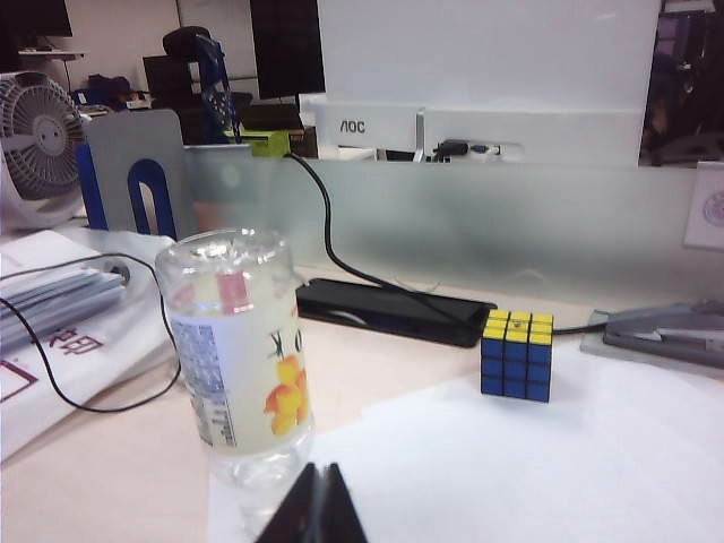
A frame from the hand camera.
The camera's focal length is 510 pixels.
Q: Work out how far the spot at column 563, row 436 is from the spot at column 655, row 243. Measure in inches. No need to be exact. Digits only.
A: 11
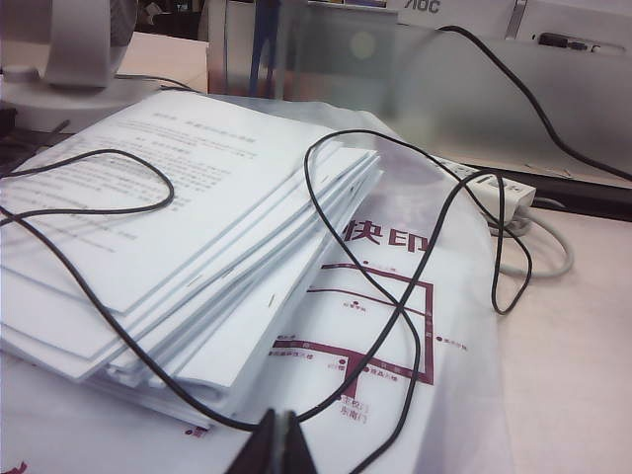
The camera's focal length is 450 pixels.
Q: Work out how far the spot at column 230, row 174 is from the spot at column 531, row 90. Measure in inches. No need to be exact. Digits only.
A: 19
